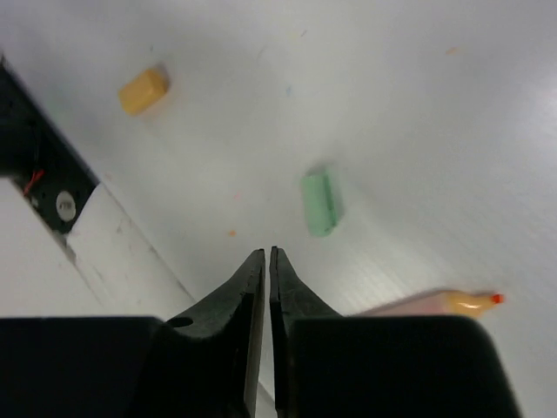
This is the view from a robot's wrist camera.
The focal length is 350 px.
Which object lies further away from the lens, the green cap @ <319, 203> or the surface at <211, 86>?
the surface at <211, 86>
For the orange cap @ <144, 91> and the pink-orange marker @ <435, 303>, whose distance to the camera is larger?
the orange cap
In three-dimensional space, how far apart are the green cap @ <319, 203> and the pink-orange marker @ <435, 303>?
about 91 millimeters
Is the distance from the camera to the surface at <271, 169> greater than the distance to the surface at <460, 96>?
yes
Which is closer to the camera if you compare the surface at <256, 218> and the surface at <389, 294>?
the surface at <389, 294>
